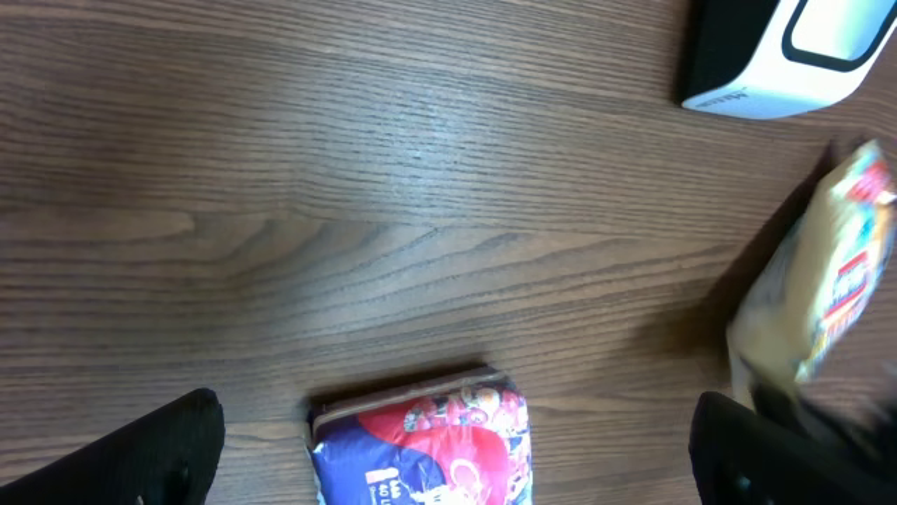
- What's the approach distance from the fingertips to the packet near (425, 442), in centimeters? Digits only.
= 10.2
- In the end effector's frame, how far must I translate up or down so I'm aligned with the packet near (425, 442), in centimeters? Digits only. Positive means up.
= -12.5
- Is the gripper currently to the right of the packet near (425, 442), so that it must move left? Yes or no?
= Yes
